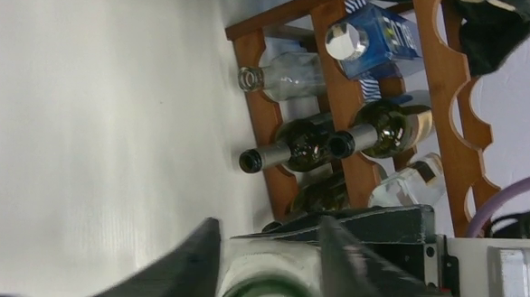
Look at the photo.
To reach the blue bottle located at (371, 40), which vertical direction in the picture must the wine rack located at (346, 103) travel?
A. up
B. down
A
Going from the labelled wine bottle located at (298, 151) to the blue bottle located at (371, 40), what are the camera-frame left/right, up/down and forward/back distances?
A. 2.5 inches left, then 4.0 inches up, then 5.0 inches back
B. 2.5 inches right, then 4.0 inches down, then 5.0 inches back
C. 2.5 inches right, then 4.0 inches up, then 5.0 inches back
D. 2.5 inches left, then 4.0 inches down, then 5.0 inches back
C
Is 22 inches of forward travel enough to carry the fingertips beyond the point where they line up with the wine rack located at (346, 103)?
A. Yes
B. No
A
